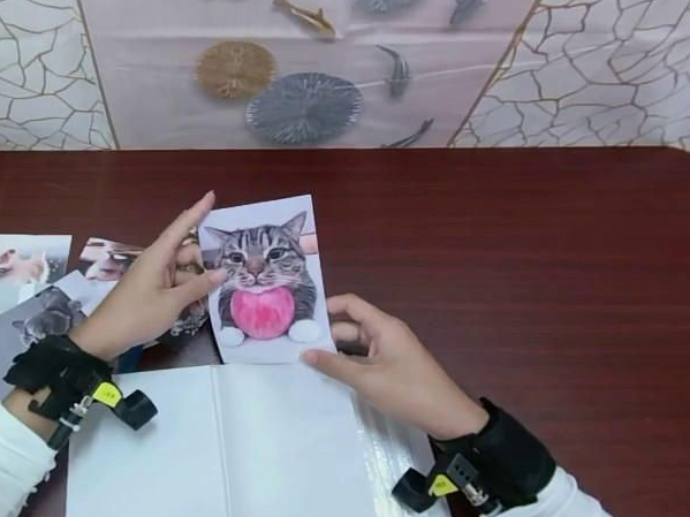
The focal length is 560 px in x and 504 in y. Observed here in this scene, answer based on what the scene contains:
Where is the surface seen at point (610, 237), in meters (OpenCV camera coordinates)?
(0.274, -0.024, 0.674)

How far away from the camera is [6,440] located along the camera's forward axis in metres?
0.355

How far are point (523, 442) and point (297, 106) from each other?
407 mm

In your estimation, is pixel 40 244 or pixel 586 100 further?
pixel 586 100

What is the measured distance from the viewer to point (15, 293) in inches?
19.72

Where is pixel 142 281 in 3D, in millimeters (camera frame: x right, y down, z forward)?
(-161, 21, 428)

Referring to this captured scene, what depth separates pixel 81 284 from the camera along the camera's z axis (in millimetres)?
520

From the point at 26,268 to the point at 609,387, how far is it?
0.567m

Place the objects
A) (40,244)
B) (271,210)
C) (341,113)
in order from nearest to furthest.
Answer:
(271,210) → (40,244) → (341,113)

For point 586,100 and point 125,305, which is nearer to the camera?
point 125,305

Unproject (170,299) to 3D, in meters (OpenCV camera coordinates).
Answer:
(-0.140, 0.037, 0.436)

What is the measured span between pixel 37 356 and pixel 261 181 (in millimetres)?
348

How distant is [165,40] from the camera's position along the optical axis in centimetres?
49.2

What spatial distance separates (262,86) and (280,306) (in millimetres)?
259

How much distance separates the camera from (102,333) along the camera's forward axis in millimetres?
407

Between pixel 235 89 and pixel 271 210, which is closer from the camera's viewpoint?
pixel 271 210

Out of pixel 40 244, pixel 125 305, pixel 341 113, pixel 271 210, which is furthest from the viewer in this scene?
pixel 341 113

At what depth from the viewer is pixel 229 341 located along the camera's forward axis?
471 millimetres

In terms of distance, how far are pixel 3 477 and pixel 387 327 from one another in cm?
30.0

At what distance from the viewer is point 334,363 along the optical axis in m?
0.437

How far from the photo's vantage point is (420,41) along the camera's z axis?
1.771 feet

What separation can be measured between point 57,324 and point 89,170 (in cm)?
22.4

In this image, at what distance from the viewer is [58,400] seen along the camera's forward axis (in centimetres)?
37.5
